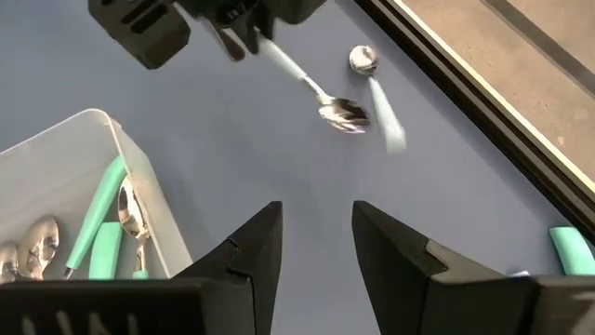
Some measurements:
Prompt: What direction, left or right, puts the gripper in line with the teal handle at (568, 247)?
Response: right

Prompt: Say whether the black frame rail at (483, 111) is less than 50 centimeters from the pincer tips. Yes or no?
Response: yes

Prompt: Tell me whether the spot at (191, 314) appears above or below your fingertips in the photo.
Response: below

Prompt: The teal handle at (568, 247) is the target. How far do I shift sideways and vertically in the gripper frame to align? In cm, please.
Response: 20.1 centimeters right, 8.5 centimeters down

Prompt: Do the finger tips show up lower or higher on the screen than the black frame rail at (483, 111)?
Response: lower

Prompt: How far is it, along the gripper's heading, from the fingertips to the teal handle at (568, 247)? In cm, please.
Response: around 10.1 centimeters

